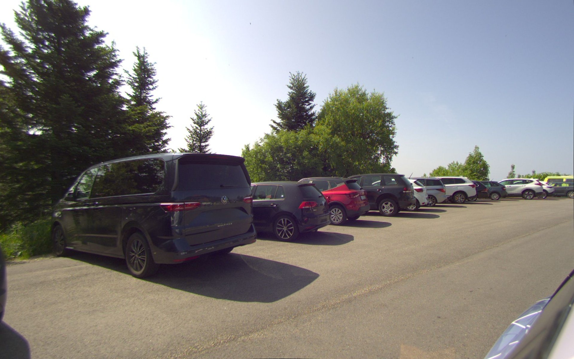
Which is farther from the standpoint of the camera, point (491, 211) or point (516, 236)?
point (491, 211)

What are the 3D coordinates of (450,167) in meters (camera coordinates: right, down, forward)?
(18.95, -0.89, 33.69)

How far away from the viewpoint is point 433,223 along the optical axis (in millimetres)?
9679

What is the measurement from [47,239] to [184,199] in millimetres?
5039

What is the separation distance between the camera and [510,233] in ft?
25.8

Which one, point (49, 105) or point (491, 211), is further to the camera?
point (491, 211)

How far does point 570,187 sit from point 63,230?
35.6 meters

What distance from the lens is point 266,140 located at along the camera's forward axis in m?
21.1

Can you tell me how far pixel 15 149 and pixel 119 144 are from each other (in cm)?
313

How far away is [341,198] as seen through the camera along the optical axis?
9.52m

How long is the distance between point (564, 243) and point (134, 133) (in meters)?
12.8

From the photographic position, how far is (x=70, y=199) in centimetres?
591

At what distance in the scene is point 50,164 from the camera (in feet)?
30.2

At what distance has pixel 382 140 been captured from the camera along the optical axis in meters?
22.7

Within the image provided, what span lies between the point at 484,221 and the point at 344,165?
13692mm

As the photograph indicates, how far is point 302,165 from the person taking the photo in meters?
18.1

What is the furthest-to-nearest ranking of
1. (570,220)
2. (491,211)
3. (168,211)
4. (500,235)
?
(491,211), (570,220), (500,235), (168,211)

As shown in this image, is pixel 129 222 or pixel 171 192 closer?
pixel 171 192

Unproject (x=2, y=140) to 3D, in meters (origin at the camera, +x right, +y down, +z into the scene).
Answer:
(-8.56, -1.04, 9.04)

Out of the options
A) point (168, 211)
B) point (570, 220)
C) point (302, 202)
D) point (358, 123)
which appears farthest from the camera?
point (358, 123)

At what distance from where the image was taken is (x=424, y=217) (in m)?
11.2

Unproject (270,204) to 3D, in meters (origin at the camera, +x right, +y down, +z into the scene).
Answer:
(-0.31, 0.67, 7.27)

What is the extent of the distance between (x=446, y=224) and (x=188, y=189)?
8.48 meters
